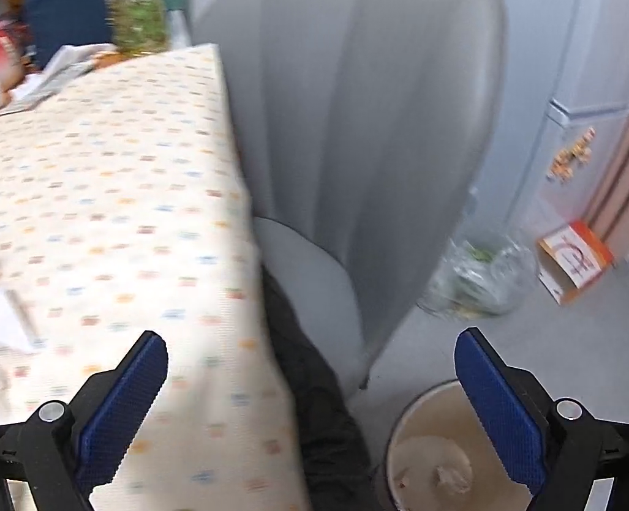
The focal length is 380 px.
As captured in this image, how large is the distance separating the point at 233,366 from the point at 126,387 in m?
0.096

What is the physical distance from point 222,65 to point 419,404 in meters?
0.563

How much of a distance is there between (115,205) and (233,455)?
7.66 inches

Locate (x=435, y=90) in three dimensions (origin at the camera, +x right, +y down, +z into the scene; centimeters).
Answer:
(11.9, -16.0, 33.1)

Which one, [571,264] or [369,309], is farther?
[571,264]

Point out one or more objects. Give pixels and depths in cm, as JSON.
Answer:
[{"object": "table", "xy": [113, 180], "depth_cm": 26.7}, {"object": "grey chair", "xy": [370, 131], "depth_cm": 44.2}, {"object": "white scrap", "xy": [0, 318], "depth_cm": 16.8}]

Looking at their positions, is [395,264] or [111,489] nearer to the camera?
[111,489]

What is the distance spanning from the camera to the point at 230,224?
0.813 ft

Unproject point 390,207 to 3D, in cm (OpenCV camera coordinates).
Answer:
(8.8, -5.5, 42.7)

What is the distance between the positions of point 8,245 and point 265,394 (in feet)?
0.753

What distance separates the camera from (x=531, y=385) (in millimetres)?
79

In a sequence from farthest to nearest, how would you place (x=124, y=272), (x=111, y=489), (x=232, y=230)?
1. (x=232, y=230)
2. (x=124, y=272)
3. (x=111, y=489)

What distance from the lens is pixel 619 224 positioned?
3.180ft

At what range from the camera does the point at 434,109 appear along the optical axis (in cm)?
33.4

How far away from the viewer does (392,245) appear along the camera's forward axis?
1.414 ft

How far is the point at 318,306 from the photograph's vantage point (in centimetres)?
54.0

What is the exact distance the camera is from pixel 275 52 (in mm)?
485

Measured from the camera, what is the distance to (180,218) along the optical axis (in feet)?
0.785
